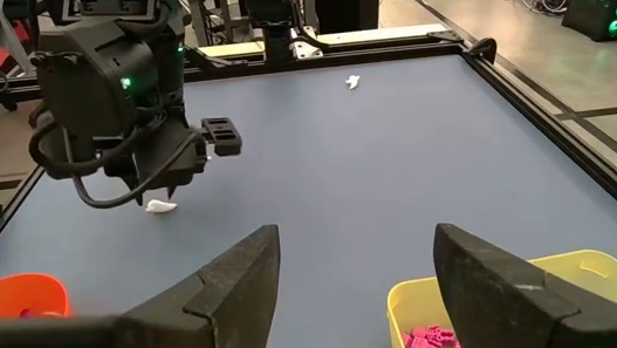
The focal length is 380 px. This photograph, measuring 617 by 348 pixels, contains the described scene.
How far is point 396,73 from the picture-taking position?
0.71 m

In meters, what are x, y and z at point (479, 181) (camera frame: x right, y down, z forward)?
(0.212, 0.009, 0.464)

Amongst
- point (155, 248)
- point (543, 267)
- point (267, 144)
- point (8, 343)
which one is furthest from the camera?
point (267, 144)

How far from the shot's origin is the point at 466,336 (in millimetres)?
88

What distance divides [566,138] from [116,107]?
0.52m

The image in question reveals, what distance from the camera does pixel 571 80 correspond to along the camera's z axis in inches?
91.52

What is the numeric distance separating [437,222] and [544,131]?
9.76 inches

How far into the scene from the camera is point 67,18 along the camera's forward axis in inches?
10.85

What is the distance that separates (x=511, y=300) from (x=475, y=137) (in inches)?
20.18

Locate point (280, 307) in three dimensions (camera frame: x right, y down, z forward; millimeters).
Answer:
(-26, 124, 352)

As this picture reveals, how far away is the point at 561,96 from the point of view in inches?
85.91

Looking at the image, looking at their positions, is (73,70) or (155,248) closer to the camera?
(73,70)

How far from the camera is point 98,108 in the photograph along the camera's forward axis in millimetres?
263

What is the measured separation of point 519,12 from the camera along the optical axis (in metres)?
3.35

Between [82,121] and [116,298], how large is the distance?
191mm

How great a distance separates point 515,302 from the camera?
0.07 metres

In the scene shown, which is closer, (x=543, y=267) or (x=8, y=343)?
(x=8, y=343)

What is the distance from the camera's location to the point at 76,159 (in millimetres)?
300

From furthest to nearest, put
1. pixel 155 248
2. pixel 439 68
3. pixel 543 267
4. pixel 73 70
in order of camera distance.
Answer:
pixel 439 68, pixel 155 248, pixel 543 267, pixel 73 70

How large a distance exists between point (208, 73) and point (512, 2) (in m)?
3.80

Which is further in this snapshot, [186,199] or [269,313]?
[186,199]

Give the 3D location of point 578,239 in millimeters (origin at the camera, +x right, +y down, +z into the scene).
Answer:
(282, 68, 383)

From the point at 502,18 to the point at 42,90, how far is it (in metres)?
3.78
